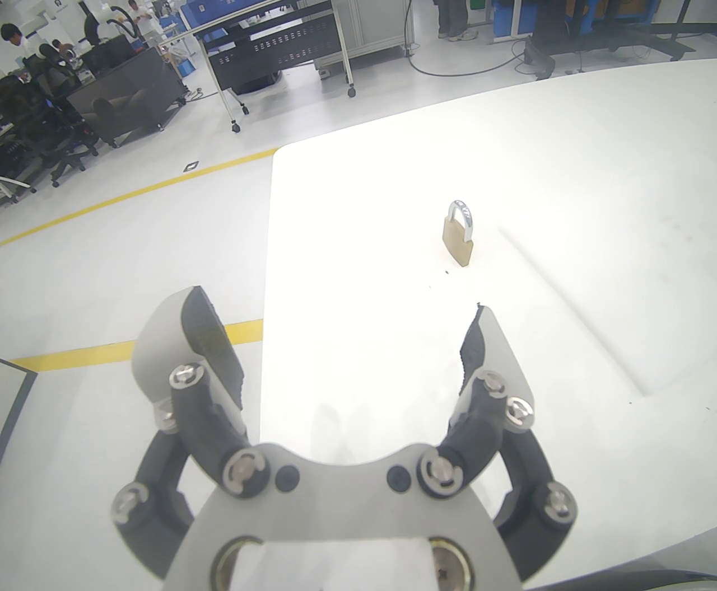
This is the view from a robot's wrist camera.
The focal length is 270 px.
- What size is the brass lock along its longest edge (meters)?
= 0.064
